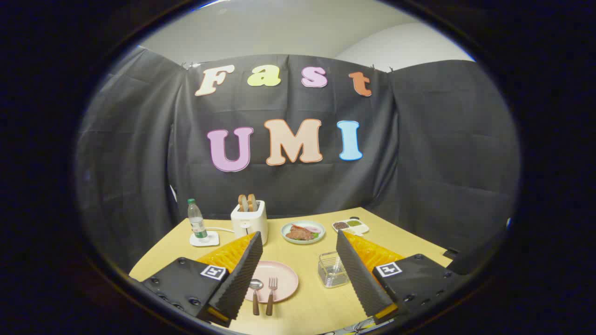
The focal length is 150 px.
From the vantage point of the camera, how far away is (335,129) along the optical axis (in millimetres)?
978

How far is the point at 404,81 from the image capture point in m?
0.822

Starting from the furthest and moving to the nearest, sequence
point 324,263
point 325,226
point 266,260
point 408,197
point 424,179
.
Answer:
1. point 408,197
2. point 424,179
3. point 325,226
4. point 266,260
5. point 324,263

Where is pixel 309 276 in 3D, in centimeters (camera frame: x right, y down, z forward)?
(2.6, 37.2, 37.8)

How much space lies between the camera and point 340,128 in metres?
0.979

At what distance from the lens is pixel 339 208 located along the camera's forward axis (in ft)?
3.267

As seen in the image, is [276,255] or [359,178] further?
[359,178]

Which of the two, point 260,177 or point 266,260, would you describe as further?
point 260,177

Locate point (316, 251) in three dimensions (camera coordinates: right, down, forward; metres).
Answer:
(0.060, 0.351, 0.526)

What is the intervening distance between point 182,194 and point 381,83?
1918 millimetres

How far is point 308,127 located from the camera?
3.097ft

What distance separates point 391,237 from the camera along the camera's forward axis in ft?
1.803

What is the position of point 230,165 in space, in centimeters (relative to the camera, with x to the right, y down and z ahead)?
(-44.5, -6.0, 88.8)

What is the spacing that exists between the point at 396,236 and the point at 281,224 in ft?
1.955

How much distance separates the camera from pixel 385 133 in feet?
3.245

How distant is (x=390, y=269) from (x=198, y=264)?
0.116 metres

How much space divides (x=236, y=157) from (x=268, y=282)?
2.621 feet

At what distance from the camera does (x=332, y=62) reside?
0.938 meters

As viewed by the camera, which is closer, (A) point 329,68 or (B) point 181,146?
(B) point 181,146

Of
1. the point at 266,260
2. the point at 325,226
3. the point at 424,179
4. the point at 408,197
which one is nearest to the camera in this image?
the point at 266,260

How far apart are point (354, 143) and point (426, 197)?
2.248 feet

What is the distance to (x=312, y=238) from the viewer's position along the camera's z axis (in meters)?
0.570

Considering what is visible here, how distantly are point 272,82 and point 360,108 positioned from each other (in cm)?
68.5
